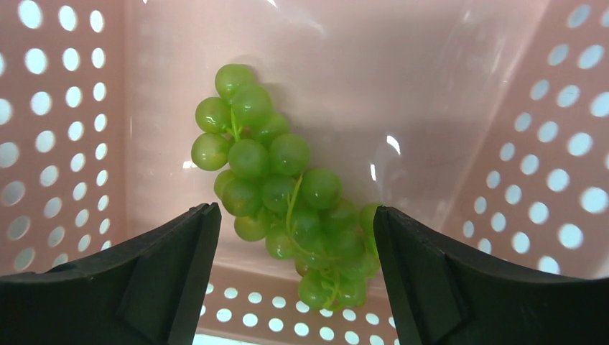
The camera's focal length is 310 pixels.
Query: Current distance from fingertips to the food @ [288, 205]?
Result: My estimate: 0.8 centimeters.
